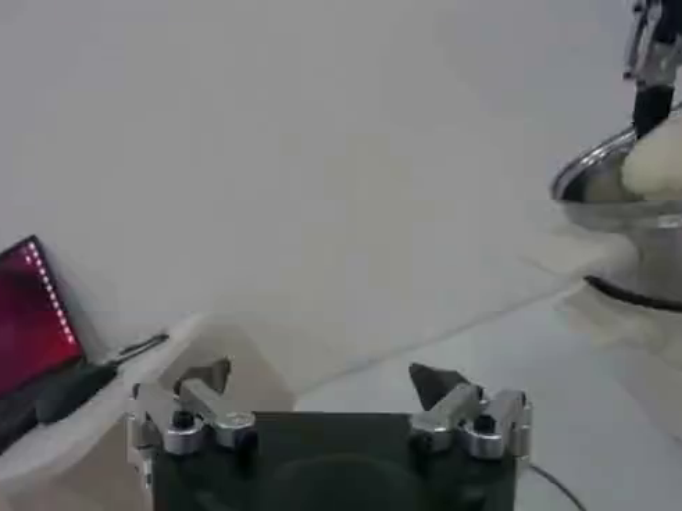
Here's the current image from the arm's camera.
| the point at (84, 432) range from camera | 454 millimetres |
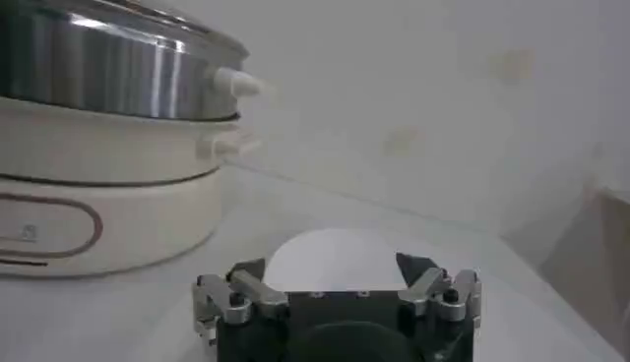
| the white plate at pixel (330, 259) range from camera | 386 millimetres |
